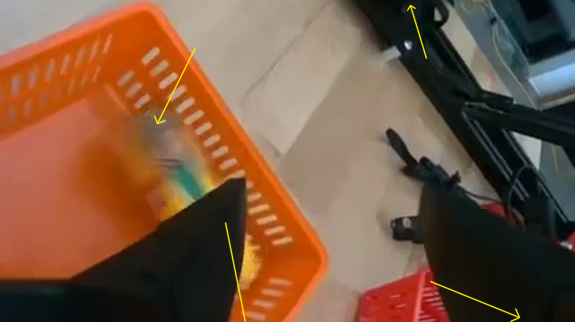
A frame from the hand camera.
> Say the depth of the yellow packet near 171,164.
0.225 meters
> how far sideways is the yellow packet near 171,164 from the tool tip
0.073 meters left
